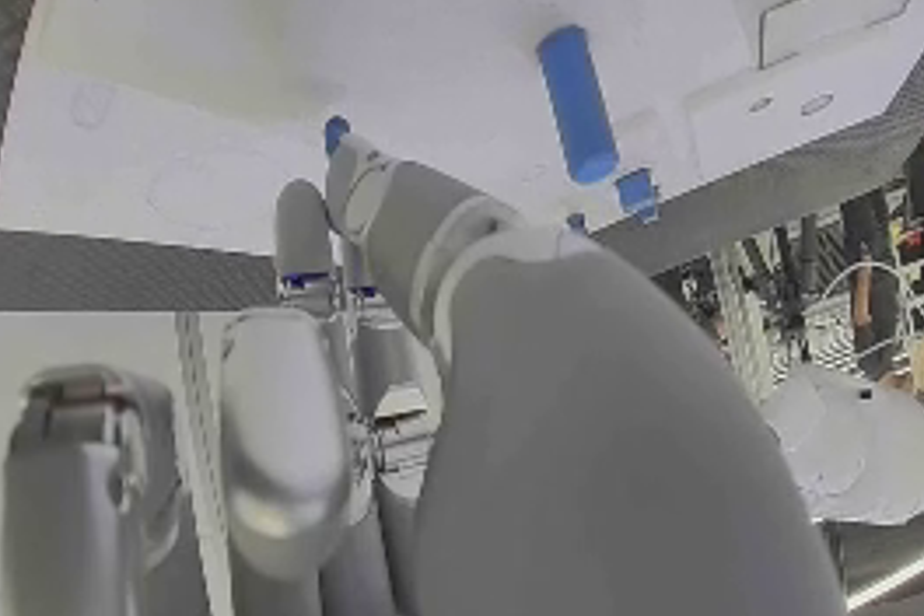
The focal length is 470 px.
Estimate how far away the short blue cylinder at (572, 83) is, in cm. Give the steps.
Physical span ≈ 4.2 cm
Edge pixels: (558, 29), (597, 178)
Apparent span = √((597 - 558)² + (178 - 29)²) = 154 px
Distance = focal length × physical span / apparent span = 470 × 4.2 / 154 = 12.8 cm
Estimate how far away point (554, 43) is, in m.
0.136
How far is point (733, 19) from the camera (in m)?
0.155
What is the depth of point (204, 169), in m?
0.169
